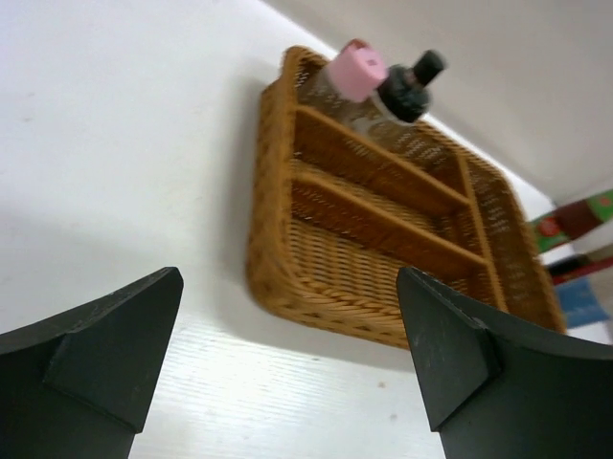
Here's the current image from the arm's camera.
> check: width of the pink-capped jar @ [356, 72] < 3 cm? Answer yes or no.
no
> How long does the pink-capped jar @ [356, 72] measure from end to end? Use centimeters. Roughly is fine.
8 cm
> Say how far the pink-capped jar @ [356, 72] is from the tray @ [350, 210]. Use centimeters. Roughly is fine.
12 cm
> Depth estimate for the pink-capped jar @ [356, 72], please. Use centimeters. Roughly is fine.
33 cm
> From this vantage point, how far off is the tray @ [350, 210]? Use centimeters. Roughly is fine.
33 cm
